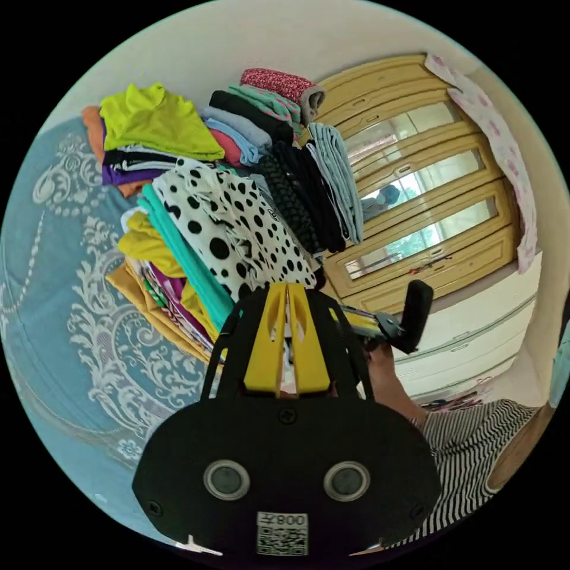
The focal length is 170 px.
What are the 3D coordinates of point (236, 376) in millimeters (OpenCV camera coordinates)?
(-21, 37, 65)

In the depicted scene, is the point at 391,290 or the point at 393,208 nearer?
the point at 393,208

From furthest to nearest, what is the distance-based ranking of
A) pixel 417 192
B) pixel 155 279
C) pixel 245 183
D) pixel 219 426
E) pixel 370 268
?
pixel 370 268 > pixel 417 192 > pixel 245 183 > pixel 155 279 > pixel 219 426

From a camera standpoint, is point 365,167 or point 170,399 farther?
point 365,167

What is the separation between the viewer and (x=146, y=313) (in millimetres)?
281

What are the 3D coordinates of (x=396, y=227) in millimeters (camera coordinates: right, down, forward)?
(830, -475, 1041)

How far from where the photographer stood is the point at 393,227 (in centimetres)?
105.3

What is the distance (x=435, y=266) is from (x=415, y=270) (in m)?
0.19

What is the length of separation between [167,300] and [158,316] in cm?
5.2

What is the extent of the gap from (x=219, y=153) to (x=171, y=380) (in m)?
0.64

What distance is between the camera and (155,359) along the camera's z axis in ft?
0.93

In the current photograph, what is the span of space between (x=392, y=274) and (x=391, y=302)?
286 mm

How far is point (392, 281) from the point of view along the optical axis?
1271 mm

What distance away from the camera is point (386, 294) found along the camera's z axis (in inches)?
53.06

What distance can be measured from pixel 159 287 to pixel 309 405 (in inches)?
13.25

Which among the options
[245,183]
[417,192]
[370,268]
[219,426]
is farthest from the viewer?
[370,268]

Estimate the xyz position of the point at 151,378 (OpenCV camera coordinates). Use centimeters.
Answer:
(-29.2, 19.1, 26.2)

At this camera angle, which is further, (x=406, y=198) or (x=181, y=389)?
(x=406, y=198)

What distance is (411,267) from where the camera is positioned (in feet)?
3.76

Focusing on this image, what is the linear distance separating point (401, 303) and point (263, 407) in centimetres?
166.7

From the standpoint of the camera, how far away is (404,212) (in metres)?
0.96

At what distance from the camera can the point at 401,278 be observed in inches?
48.20

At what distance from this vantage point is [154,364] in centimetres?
27.8
